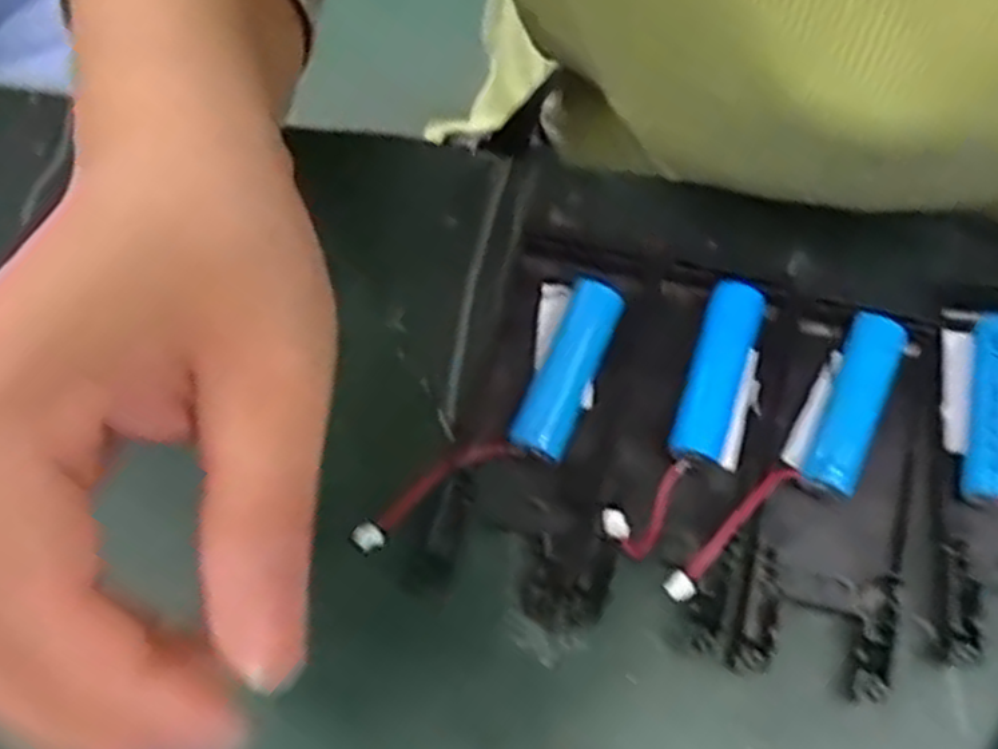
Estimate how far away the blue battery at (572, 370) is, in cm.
26.9
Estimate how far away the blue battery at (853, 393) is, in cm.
26.4
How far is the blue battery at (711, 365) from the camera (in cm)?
26.7
